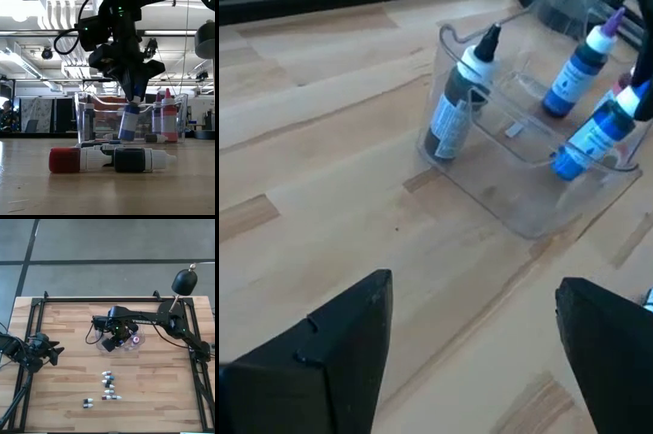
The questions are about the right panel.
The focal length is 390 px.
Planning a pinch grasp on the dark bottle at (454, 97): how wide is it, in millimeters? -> 33 mm
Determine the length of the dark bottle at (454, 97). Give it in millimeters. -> 117 mm
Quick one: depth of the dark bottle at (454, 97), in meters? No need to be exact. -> 0.30 m
